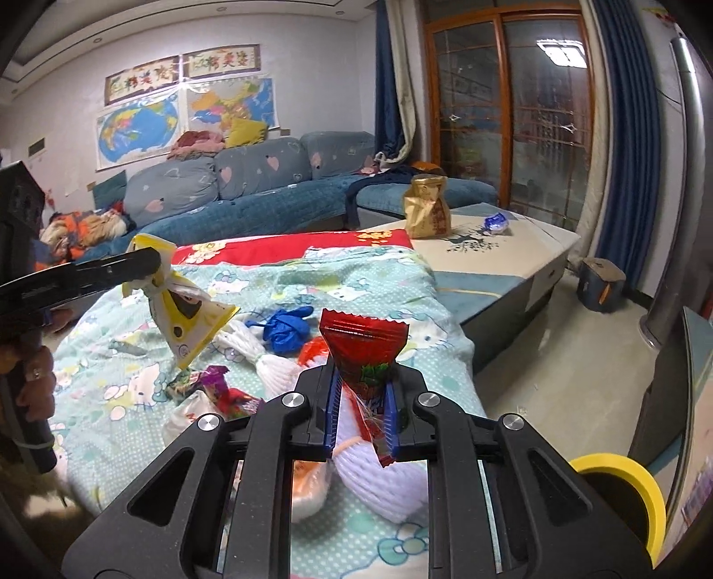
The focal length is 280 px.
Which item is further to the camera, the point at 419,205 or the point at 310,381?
the point at 419,205

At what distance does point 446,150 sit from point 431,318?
2684 mm

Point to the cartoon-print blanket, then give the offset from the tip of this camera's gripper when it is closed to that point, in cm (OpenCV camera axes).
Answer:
(134, 379), offset (-32.0, 10.1, 15.1)

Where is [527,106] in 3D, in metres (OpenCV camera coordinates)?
(1.431, -1.483, 1.595)

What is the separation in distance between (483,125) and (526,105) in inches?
19.40

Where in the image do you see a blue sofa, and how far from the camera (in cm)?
(250,196), 216.7 cm

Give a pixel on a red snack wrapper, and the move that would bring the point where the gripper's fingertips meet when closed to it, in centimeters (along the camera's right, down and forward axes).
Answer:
(363, 348), offset (0.1, -1.5, -3.8)

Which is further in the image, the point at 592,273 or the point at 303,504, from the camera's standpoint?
the point at 592,273

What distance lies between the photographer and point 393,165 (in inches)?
97.78

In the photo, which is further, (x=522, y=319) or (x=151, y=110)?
(x=151, y=110)

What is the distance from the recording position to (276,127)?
8.570 feet

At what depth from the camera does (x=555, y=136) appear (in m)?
1.530

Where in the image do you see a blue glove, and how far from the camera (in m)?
(285, 332), 0.341 m

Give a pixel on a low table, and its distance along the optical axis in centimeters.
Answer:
[504, 250], 95.1 centimeters

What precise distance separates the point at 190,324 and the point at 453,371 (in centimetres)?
27.5

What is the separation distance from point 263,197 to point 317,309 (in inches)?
76.74

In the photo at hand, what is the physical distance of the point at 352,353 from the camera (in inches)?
3.64

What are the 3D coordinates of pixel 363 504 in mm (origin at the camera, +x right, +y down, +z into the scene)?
(6, 177, 167)

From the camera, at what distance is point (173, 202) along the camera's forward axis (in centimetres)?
199.3

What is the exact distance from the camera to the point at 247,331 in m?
0.322

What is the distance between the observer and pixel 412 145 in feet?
8.261

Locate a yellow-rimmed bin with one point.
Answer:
(624, 495)

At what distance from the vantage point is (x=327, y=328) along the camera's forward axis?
0.095 metres
